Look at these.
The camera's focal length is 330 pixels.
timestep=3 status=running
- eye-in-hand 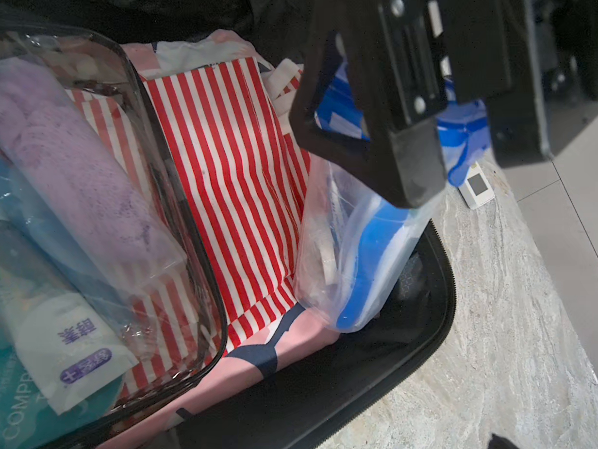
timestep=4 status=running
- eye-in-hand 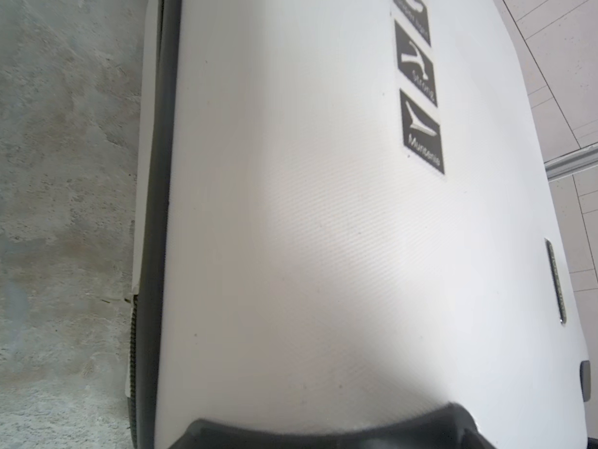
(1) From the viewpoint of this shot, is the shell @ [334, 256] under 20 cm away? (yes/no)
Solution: yes
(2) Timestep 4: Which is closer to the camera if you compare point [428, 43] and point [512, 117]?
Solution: point [428, 43]
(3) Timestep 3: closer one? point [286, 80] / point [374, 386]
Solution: point [374, 386]
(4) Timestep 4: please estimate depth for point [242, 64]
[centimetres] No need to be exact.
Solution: approx. 10 cm
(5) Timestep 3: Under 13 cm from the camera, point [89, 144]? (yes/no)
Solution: no
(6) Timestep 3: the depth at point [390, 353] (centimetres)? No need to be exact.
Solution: approx. 21 cm
